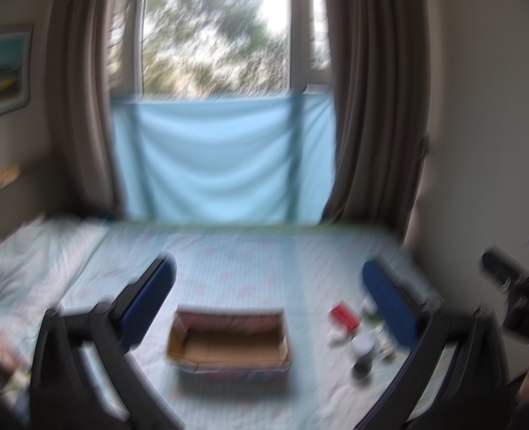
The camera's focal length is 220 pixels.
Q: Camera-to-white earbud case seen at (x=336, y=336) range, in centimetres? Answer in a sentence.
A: The distance between the camera and the white earbud case seen at (x=336, y=336) comes out to 57.9 centimetres.
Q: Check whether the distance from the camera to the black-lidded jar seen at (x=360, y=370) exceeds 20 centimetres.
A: yes
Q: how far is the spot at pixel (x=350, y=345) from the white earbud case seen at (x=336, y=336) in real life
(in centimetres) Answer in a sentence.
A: Measured point to point, the white earbud case seen at (x=336, y=336) and the spot at pixel (x=350, y=345) are 5.5 centimetres apart.
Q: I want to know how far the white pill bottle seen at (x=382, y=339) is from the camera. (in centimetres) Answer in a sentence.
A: The range from the camera to the white pill bottle seen at (x=382, y=339) is 51.6 centimetres.
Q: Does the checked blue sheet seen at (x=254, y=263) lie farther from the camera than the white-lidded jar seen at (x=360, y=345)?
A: yes
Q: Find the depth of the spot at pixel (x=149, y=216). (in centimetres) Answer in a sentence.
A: The estimated depth of the spot at pixel (x=149, y=216) from the camera is 137.2 centimetres.
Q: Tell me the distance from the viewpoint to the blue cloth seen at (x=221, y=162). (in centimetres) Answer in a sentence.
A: The estimated depth of the blue cloth seen at (x=221, y=162) from the camera is 117.0 centimetres.
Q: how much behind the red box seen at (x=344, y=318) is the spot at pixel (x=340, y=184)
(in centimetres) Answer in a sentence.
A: Compared with the red box seen at (x=344, y=318), the spot at pixel (x=340, y=184) is farther from the lens by 40.6 centimetres.
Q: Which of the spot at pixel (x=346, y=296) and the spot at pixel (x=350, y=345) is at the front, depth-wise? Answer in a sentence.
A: Comparing the spot at pixel (x=346, y=296) with the spot at pixel (x=350, y=345), the nearer to the camera is the spot at pixel (x=350, y=345).
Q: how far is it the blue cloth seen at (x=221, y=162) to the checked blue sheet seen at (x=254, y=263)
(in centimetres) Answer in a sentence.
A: The direct distance between the blue cloth seen at (x=221, y=162) and the checked blue sheet seen at (x=254, y=263) works out to 58.9 centimetres.
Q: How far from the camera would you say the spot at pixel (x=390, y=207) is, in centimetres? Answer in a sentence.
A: The estimated depth of the spot at pixel (x=390, y=207) from the camera is 108.4 centimetres.
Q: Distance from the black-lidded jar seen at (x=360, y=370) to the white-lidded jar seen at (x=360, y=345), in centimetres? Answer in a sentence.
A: The estimated distance from the black-lidded jar seen at (x=360, y=370) to the white-lidded jar seen at (x=360, y=345) is 8.6 centimetres.
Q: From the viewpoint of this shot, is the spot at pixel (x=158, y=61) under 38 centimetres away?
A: no
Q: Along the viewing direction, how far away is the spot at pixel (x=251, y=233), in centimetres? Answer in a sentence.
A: The spot at pixel (x=251, y=233) sits 104.5 centimetres from the camera.
